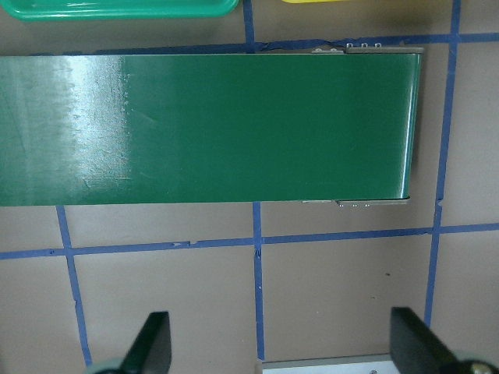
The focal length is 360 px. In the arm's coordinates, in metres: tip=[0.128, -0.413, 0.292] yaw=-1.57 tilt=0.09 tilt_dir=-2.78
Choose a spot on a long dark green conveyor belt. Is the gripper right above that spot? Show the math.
Long dark green conveyor belt: at (210, 128)
Where the gripper would land: (255, 199)
Error right in the picture ≈ -0.044 m
Error up in the picture ≈ 0.076 m
Picture right, in the arm's axes = (cos(yaw), sin(yaw)) = (cos(-1.57), sin(-1.57)) = (0.001, -1.000)
Picture up, in the arm's axes = (-sin(yaw), cos(yaw)) = (1.000, 0.001)
Move = error right × picture right + error up × picture up = -0.044 × (0.001, -1.000) + 0.076 × (1.000, 0.001) = (0.076, 0.044) m
Goal = tip + move = (0.128, -0.413) + (0.076, 0.044) = (0.204, -0.369) m
Length of the move = √(0.076² + 0.044²) = 0.088 m
Lined up (within 0.02 m)? 0.088 ≥ 0.02, so no
